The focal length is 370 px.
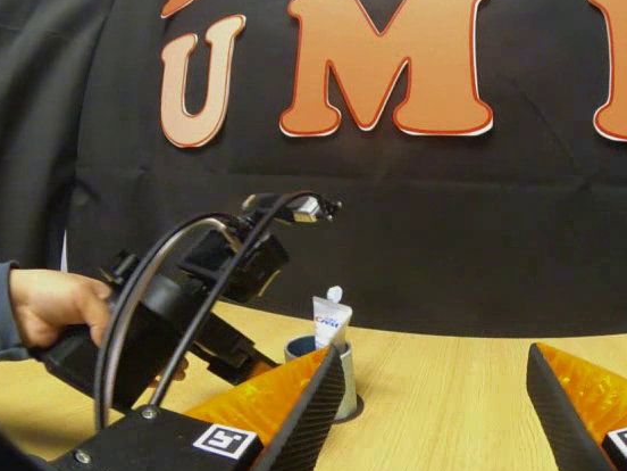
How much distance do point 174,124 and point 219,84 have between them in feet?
0.552

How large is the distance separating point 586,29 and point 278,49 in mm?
507

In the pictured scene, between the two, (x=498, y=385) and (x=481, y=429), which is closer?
(x=481, y=429)

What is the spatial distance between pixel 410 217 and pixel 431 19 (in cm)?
34.1

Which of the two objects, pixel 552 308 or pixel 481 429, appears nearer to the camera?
pixel 481 429

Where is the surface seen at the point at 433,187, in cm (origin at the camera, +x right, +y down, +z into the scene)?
(16.9, -7.7, 49.3)

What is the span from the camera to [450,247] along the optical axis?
50.4 cm

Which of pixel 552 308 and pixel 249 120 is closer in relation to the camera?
pixel 552 308

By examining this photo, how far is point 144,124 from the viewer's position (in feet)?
2.678

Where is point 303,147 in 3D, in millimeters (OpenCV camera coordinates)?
(-20, -161, 587)

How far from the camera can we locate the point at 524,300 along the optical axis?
0.470m

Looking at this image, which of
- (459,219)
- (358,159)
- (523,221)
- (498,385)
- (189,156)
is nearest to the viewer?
(498,385)

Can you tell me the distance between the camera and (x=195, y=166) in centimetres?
73.6

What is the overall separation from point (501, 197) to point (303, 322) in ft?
1.378

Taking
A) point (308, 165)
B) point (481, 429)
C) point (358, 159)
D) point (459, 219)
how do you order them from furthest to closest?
point (308, 165) > point (358, 159) > point (459, 219) > point (481, 429)

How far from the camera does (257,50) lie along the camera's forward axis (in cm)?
59.8

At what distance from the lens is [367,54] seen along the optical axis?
48.9 cm

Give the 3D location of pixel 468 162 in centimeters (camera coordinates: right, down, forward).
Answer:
(20.9, -11.4, 45.6)

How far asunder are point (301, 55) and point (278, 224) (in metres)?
0.330

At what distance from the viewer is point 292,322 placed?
65.6 centimetres

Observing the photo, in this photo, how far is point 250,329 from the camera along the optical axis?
0.628m

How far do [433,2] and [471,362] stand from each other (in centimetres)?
60.3

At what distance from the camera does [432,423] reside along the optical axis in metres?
0.329
